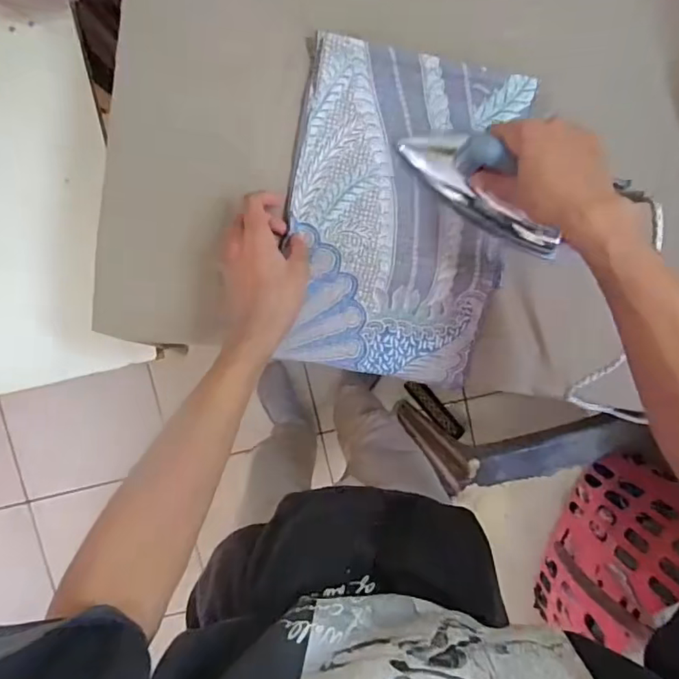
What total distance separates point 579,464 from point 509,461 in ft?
0.431

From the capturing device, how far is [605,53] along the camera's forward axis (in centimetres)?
58.1

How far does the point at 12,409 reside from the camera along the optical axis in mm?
1445

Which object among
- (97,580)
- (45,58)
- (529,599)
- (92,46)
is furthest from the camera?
(529,599)

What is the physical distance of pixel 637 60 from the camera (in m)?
0.576

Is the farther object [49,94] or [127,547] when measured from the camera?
[49,94]

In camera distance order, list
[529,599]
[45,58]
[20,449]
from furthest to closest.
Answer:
[20,449] > [529,599] > [45,58]

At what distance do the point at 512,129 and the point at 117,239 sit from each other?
1.348 feet

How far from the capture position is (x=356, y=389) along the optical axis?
1441 mm

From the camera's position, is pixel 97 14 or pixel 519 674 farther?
pixel 97 14

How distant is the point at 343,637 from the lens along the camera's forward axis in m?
0.362

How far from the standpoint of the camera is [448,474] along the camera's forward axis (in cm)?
107.1

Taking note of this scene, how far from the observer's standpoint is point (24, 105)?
0.704 metres

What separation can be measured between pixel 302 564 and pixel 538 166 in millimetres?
413

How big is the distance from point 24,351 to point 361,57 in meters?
0.630

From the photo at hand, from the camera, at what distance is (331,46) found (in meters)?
0.552

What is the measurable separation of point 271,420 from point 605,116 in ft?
3.438

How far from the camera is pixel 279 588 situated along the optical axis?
0.482m

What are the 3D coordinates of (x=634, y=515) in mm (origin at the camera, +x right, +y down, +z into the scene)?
(439, 262, 808)

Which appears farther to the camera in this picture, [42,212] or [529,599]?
[529,599]

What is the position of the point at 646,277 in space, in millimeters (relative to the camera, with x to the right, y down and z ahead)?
(226, -46, 399)

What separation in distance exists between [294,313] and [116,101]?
309mm

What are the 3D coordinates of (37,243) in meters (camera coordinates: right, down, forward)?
(-0.421, -0.134, 0.757)
